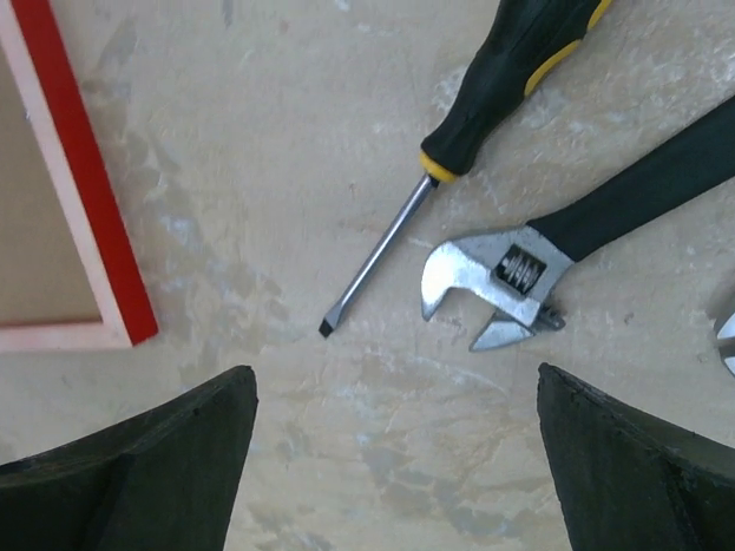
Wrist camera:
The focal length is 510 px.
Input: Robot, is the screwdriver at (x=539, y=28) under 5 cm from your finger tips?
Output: no
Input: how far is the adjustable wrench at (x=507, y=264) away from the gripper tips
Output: Around 0.075 m to the adjustable wrench at (x=507, y=264).
